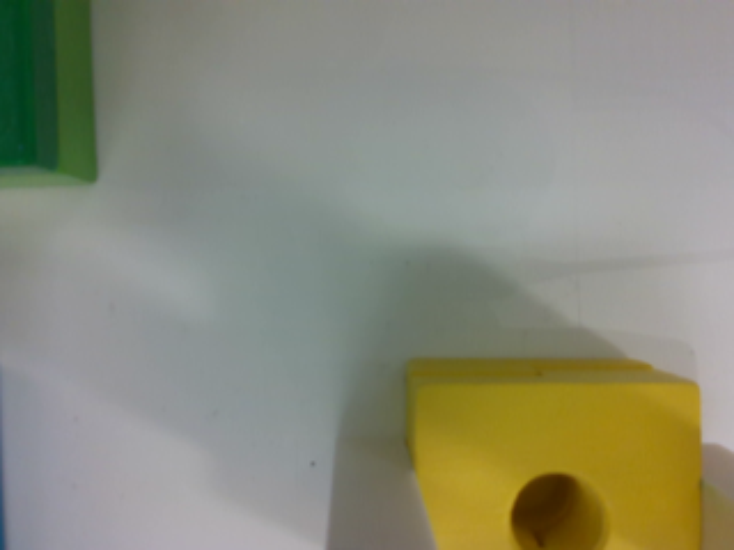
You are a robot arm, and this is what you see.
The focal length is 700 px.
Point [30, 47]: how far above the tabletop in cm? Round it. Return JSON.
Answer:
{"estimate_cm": 3}
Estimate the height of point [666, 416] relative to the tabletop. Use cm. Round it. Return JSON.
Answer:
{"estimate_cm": 3}
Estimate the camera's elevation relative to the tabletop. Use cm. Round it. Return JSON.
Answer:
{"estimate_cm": 16}
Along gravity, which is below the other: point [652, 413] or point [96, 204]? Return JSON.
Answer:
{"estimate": "point [96, 204]"}
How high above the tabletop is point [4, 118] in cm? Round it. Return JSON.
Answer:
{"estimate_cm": 3}
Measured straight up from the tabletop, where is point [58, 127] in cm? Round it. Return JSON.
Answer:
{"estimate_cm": 2}
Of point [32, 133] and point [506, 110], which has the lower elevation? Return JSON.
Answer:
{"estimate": "point [506, 110]"}
